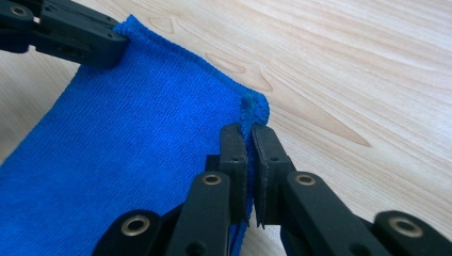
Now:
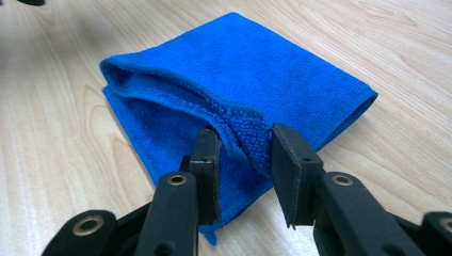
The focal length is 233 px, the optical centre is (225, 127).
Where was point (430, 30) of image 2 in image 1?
[286, 97]
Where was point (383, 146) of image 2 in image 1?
out of view
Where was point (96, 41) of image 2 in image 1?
out of view
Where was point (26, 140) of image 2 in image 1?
out of view
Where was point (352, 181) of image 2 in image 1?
on the gripper
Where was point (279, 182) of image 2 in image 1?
on the gripper
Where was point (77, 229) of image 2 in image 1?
on the gripper
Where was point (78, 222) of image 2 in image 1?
on the gripper
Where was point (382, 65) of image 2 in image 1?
hidden
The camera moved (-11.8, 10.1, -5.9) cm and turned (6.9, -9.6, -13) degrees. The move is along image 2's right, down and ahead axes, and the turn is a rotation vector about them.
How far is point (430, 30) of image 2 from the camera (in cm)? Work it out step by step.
Same point in image 1: (286, 97)
Lens distortion: small
Corrected for the turn = (286, 97) rotated by (-6.9, 9.6, 13) degrees = (332, 144)
Shift in y = 144 - 30 = 114 px
Pixels from centre = 144 - 127 = 17 px
Depth = (focal length * move down - pixels from centre * move ahead) / shift = (233 * 10.1 - 17 * (-5.9)) / 114 = (2353.3 - (-100.3)) / 114 = 2453.6 / 114 = 21.5 cm
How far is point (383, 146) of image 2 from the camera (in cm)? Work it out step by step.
Same point in image 1: out of view, so can't triangulate
Depth: about 15.3 cm
